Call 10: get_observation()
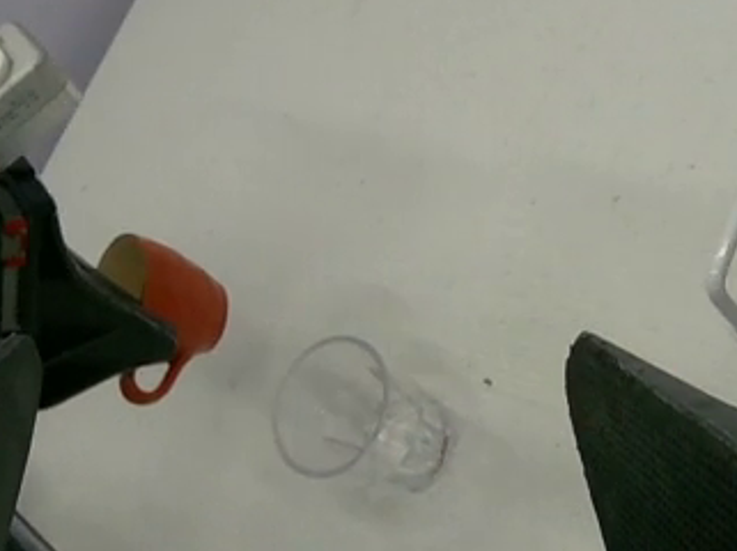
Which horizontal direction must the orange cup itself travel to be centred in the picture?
Right
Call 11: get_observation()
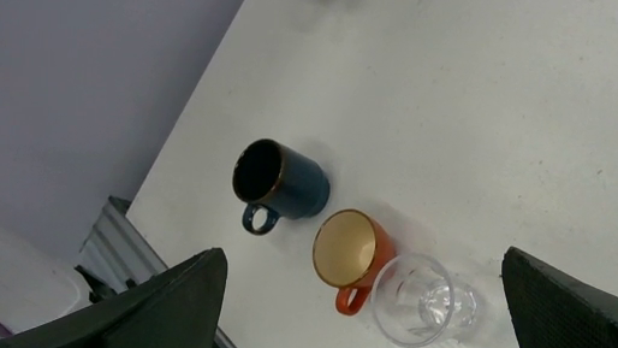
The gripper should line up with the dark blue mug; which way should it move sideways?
Left
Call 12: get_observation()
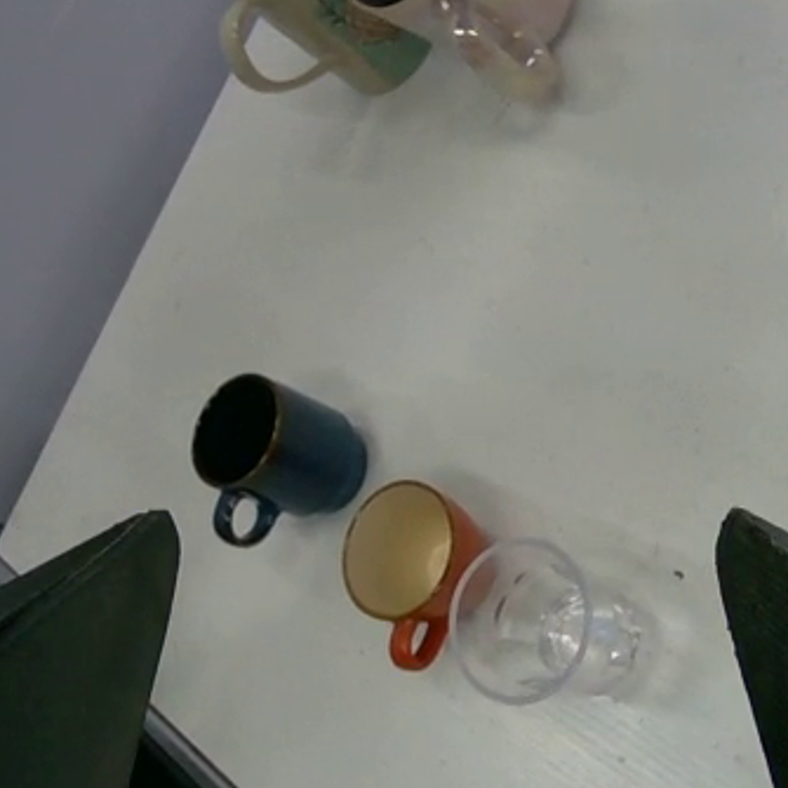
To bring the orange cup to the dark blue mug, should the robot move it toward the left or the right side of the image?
Left
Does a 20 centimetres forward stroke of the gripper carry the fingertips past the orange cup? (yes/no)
Yes
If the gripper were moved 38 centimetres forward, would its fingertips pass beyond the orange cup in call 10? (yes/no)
Yes
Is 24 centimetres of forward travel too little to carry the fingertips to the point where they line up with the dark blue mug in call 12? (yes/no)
No
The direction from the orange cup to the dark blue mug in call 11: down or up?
Up
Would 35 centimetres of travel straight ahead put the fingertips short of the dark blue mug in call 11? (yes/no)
No
